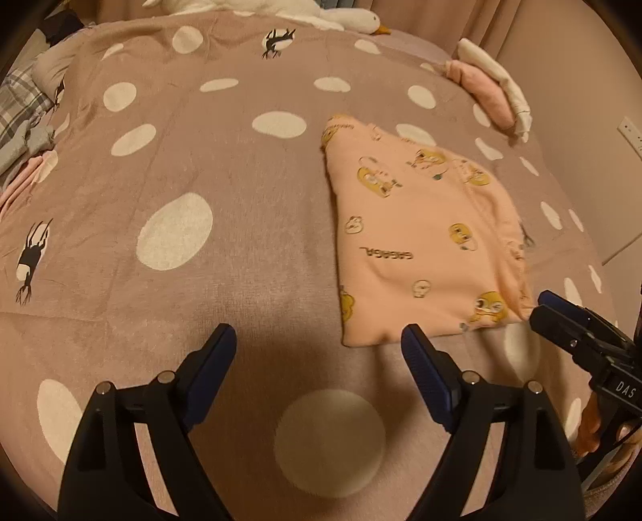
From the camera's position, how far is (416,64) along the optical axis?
43.1cm

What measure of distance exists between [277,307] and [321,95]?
34.9 centimetres

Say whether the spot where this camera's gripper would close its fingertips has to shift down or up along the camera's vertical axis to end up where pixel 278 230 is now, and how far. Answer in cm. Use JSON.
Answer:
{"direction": "up", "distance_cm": 5.9}

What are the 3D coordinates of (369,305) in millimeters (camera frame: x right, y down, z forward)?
(29, 26, 147)

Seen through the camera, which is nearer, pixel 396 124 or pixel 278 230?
pixel 278 230

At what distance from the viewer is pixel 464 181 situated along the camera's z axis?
0.208 m

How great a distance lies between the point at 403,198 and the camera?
195 millimetres

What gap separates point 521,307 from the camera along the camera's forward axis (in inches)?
5.98

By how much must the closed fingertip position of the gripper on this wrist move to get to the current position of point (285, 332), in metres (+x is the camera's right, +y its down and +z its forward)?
(-0.021, 0.006, 0.011)

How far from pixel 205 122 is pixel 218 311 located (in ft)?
0.804

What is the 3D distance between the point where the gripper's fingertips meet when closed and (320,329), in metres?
0.017

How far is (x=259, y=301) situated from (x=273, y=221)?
6.5 centimetres

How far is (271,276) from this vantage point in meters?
0.158

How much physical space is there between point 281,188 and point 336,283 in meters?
0.098

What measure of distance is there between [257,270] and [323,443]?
0.378ft

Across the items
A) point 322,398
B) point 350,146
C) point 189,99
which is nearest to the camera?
point 322,398

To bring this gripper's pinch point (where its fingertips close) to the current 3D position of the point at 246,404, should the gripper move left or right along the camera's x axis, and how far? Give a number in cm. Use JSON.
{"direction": "left", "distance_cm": 4.1}

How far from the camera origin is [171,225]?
16.5cm

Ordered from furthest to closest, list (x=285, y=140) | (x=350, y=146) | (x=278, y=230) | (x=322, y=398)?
(x=285, y=140) → (x=350, y=146) → (x=278, y=230) → (x=322, y=398)

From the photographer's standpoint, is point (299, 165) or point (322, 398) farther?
point (299, 165)

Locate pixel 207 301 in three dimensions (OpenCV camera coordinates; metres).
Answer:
(-0.071, 0.024, 0.140)

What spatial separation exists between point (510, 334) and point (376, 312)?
146 mm

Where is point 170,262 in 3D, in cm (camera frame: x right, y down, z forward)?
(-10.6, 0.0, 15.0)

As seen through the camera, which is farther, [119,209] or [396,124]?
[396,124]

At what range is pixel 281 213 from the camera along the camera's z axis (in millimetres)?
188

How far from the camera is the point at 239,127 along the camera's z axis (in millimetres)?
247

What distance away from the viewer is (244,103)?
0.924ft
